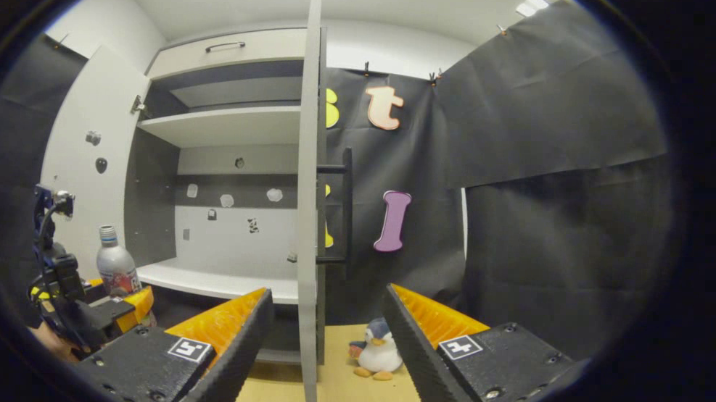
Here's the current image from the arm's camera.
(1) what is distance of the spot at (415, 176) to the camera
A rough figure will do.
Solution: 40 inches
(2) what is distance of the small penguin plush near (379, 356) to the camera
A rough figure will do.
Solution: 21 inches
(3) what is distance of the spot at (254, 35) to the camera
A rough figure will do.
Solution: 16 inches
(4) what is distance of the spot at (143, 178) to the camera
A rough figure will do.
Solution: 16 inches
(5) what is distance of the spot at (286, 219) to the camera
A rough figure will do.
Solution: 26 inches
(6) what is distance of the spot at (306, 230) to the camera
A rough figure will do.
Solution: 7 inches
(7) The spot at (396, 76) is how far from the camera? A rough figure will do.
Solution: 41 inches
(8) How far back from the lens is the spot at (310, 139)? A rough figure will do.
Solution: 7 inches
